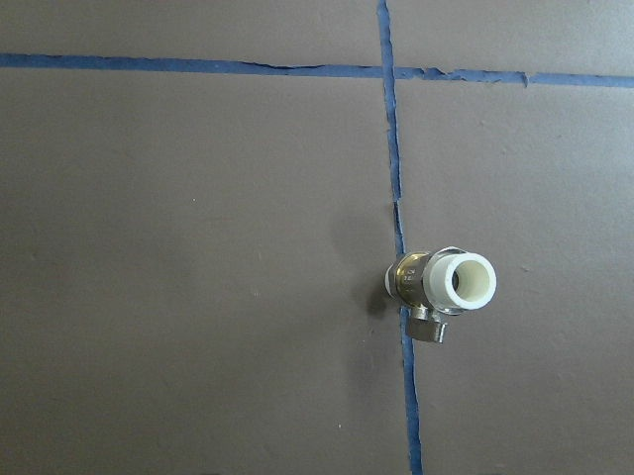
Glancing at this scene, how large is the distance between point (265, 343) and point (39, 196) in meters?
0.186

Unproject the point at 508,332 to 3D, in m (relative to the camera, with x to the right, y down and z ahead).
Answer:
(0.156, 0.075, 0.375)

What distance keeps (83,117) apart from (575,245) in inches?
15.85

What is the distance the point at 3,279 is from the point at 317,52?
27.7 cm

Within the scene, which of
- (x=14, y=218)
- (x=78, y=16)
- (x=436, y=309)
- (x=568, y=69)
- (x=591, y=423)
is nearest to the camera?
(x=436, y=309)

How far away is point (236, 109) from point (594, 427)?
1.277ft

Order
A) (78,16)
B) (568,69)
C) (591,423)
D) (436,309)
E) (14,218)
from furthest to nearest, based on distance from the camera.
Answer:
(568,69)
(591,423)
(78,16)
(14,218)
(436,309)

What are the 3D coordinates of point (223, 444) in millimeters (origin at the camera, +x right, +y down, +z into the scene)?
(-66, 143, 321)

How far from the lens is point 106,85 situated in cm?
32.8

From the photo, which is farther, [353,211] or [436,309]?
[353,211]

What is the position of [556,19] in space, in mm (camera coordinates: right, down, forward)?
(215, -199, 413)

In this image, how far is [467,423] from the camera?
36.0 cm

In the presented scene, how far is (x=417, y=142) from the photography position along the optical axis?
37.4 centimetres

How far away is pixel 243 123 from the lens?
346mm

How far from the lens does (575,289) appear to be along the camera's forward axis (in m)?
0.391

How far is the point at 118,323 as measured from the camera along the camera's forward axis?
315mm

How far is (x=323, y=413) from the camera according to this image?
1.108ft

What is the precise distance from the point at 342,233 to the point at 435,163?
0.098 metres

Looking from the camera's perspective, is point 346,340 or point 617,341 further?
point 617,341

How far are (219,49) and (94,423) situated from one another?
27.9cm

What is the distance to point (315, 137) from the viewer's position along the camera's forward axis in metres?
0.357

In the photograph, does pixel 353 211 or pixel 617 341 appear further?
pixel 617 341

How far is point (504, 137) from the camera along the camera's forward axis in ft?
1.283
